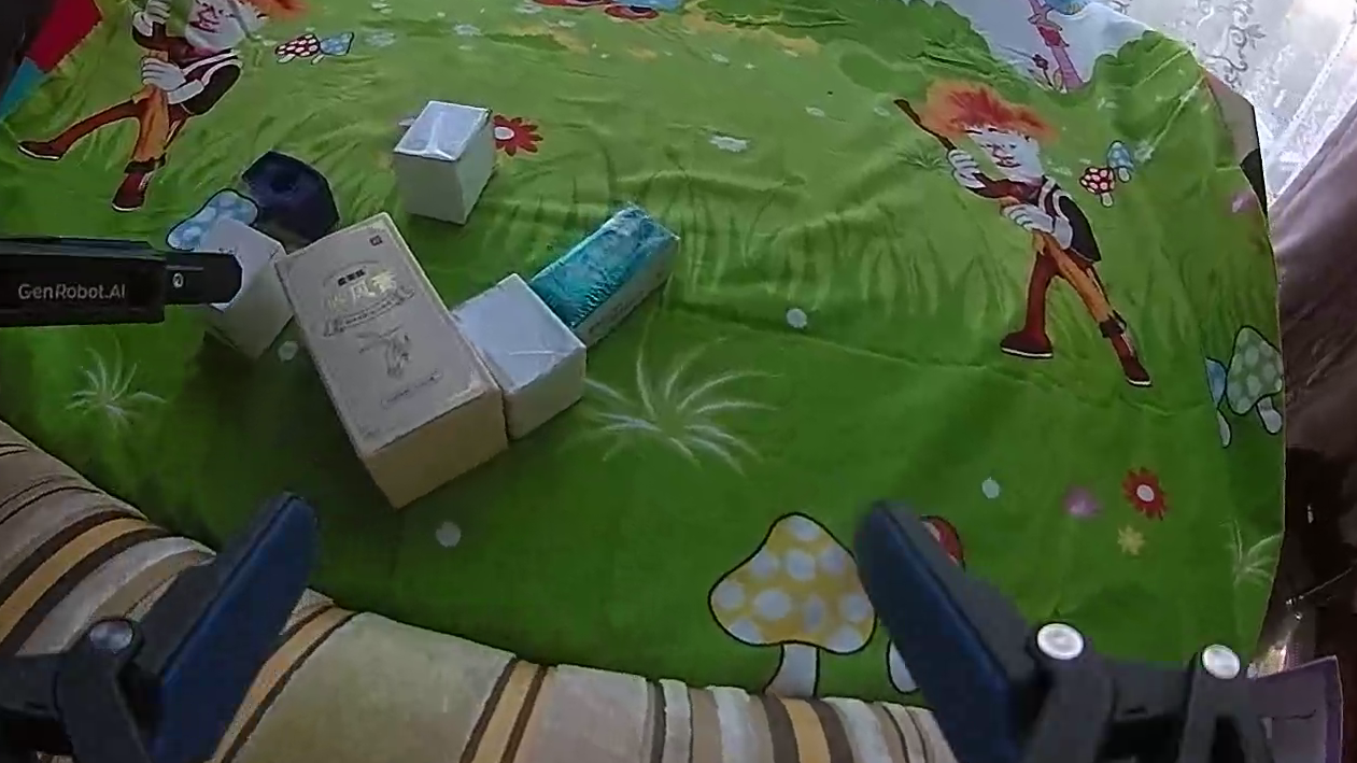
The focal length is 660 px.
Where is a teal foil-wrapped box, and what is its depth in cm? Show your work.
Pixel: (617, 265)
Endpoints: (582, 239), (640, 301)
Size in the image = sqrt((640 - 582)^2 + (301 - 239)^2) = 85 px
Physical size ≈ 3.6 cm
Distance = focal length * physical size / size in the image = 660 * 3.6 / 85 = 28.0 cm
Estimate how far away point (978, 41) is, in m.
0.461
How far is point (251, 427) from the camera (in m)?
0.252
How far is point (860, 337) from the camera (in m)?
0.289
